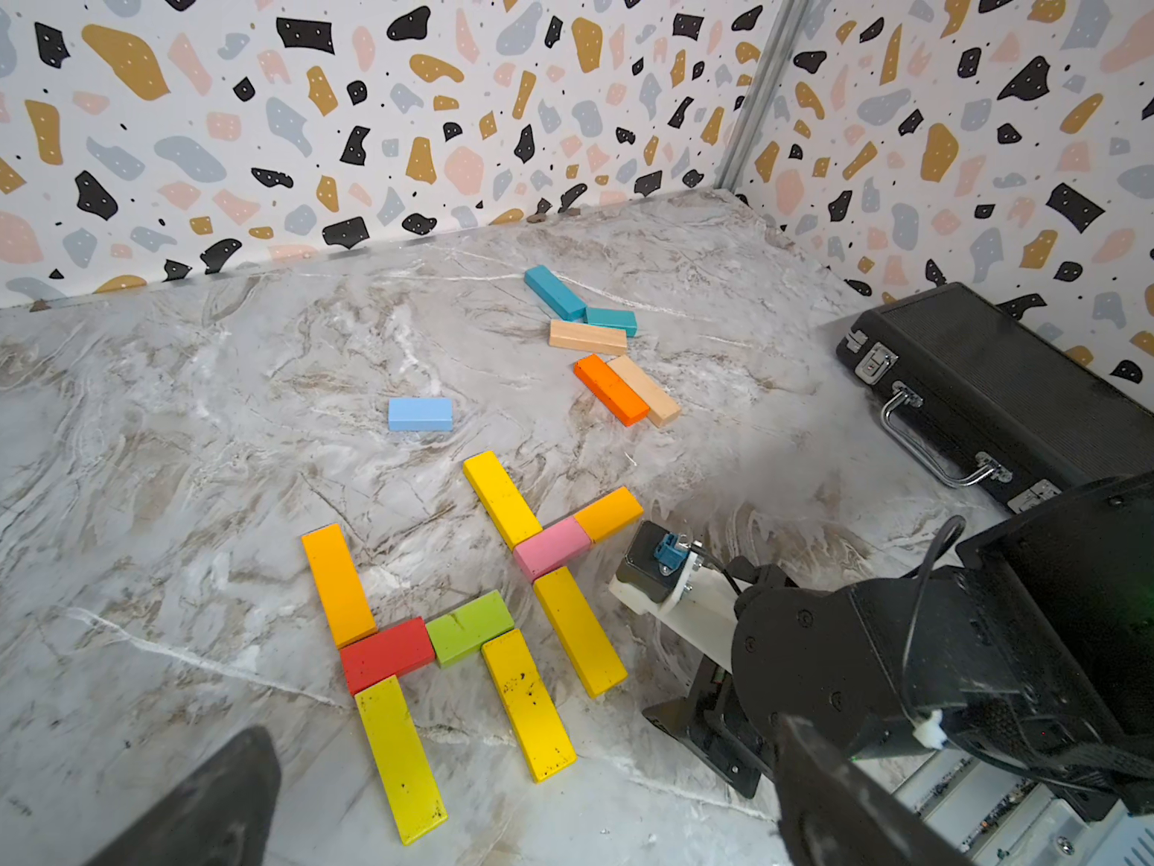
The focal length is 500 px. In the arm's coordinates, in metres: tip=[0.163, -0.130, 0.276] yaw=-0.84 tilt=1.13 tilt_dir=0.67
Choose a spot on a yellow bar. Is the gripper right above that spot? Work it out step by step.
Yellow bar: pixel (528, 705)
Going straight down, the gripper lands at: (462, 838)
Gap right in the picture ≈ 0.039 m
Gap up in the picture ≈ 0.069 m
Picture right, in the arm's axes = (cos(yaw), sin(yaw)) = (cos(-0.84), sin(-0.84)) = (0.667, -0.745)
Picture up, in the arm's axes = (-sin(yaw), cos(yaw)) = (0.745, 0.667)
Move = gap right × picture right + gap up × picture up = 0.039 × (0.667, -0.745) + 0.069 × (0.745, 0.667) = (0.077, 0.017) m
Goal = tip + move = (0.163, -0.130) + (0.077, 0.017) = (0.240, -0.113) m
Distance to move = √(0.077² + 0.017²) = 0.079 m
Lined up (within 0.02 m)? 0.079 ≥ 0.02, so no
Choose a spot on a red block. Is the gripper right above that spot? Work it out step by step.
Red block: pixel (385, 656)
Going straight down, the gripper lands at: (462, 838)
Gap right in the picture ≈ -0.060 m
Gap up in the picture ≈ 0.096 m
Picture right, in the arm's axes = (cos(yaw), sin(yaw)) = (cos(-0.84), sin(-0.84)) = (0.667, -0.745)
Picture up, in the arm's axes = (-sin(yaw), cos(yaw)) = (0.745, 0.667)
Move = gap right × picture right + gap up × picture up = -0.060 × (0.667, -0.745) + 0.096 × (0.745, 0.667) = (0.032, 0.109) m
Goal = tip + move = (0.163, -0.130) + (0.032, 0.109) = (0.195, -0.021) m
Distance to move = √(0.032² + 0.109²) = 0.114 m
Lined up (within 0.02 m)? 0.114 ≥ 0.02, so no
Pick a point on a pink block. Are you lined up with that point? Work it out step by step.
Pink block: pixel (563, 541)
Going straight down, the gripper lands at: (462, 838)
Gap right in the picture ≈ 0.068 m
Gap up in the picture ≈ 0.187 m
Picture right, in the arm's axes = (cos(yaw), sin(yaw)) = (cos(-0.84), sin(-0.84)) = (0.667, -0.745)
Picture up, in the arm's axes = (-sin(yaw), cos(yaw)) = (0.745, 0.667)
Move = gap right × picture right + gap up × picture up = 0.068 × (0.667, -0.745) + 0.187 × (0.745, 0.667) = (0.185, 0.074) m
Goal = tip + move = (0.163, -0.130) + (0.185, 0.074) = (0.348, -0.056) m
Distance to move = √(0.185² + 0.074²) = 0.199 m
Lined up (within 0.02 m)? 0.199 ≥ 0.02, so no
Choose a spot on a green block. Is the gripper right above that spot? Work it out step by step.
Green block: pixel (479, 622)
Going straight down, the gripper lands at: (462, 838)
Gap right in the picture ≈ 0.003 m
Gap up in the picture ≈ 0.122 m
Picture right, in the arm's axes = (cos(yaw), sin(yaw)) = (cos(-0.84), sin(-0.84)) = (0.667, -0.745)
Picture up, in the arm's axes = (-sin(yaw), cos(yaw)) = (0.745, 0.667)
Move = gap right × picture right + gap up × picture up = 0.003 × (0.667, -0.745) + 0.122 × (0.745, 0.667) = (0.093, 0.079) m
Goal = tip + move = (0.163, -0.130) + (0.093, 0.079) = (0.256, -0.051) m
Distance to move = √(0.093² + 0.079²) = 0.122 m
Lined up (within 0.02 m)? 0.122 ≥ 0.02, so no
